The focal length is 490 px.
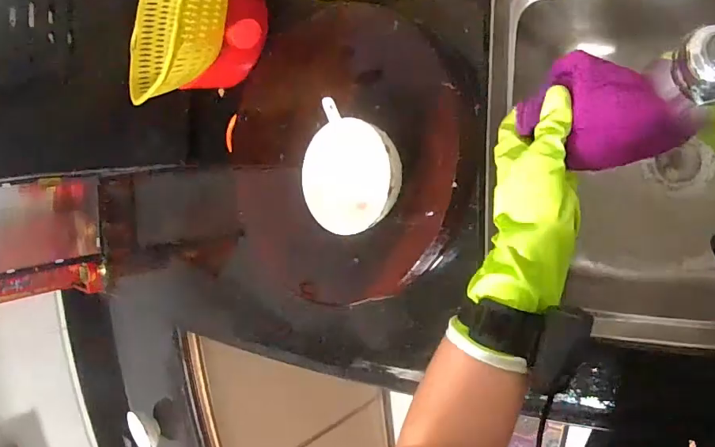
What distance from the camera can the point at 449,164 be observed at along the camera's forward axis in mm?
467

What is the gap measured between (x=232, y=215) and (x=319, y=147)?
0.908ft

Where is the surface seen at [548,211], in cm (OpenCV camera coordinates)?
(13.9, -1.0, 33.6)

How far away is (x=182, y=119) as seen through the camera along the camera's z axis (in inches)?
30.71

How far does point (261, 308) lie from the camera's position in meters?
0.699

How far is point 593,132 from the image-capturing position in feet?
1.152

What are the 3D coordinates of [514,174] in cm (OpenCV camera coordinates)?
(11.8, -3.8, 35.7)

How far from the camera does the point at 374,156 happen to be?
0.445 m

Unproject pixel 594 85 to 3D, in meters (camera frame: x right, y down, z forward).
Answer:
(0.182, -0.116, 0.345)

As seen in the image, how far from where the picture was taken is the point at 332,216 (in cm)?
48.4

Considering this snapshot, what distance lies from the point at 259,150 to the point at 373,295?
25.6cm

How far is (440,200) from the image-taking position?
1.574 ft

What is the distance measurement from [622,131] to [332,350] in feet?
1.467

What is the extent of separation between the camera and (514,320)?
0.347 m

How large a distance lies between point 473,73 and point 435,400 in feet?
1.090

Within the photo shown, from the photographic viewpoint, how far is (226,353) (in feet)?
7.334
